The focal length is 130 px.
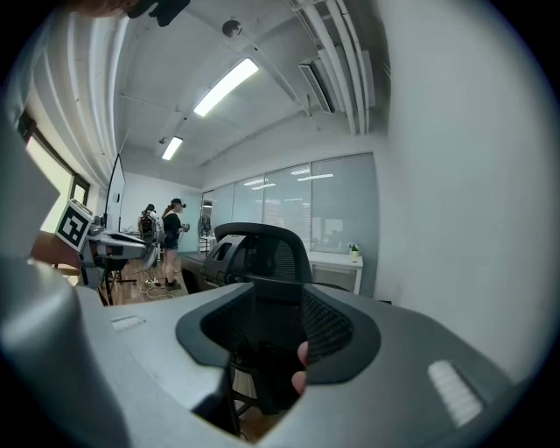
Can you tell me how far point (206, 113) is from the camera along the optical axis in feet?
5.069

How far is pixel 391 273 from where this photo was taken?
1.469 metres

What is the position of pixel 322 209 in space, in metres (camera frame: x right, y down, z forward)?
(0.736, -0.190, 2.124)

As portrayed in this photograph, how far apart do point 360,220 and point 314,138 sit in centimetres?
170.3

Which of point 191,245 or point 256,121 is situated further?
point 191,245

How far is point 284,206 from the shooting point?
252.6 cm

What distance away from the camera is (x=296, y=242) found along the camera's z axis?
0.323 meters

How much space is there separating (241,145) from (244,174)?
3.245ft

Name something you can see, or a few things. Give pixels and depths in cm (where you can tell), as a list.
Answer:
- desk [337, 262]: 145.2 cm
- chair [262, 255]

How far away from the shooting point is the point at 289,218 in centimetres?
245.6

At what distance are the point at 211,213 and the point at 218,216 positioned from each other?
17.43 inches

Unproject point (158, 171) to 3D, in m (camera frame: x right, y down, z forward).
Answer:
(-3.774, -1.558, 3.223)

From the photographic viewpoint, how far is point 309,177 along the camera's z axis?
89.74 inches

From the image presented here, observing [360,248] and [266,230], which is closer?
[266,230]

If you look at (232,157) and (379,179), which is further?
(232,157)

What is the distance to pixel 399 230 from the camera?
145.9 cm

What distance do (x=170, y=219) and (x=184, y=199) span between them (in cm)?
263.8

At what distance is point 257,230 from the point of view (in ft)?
1.037
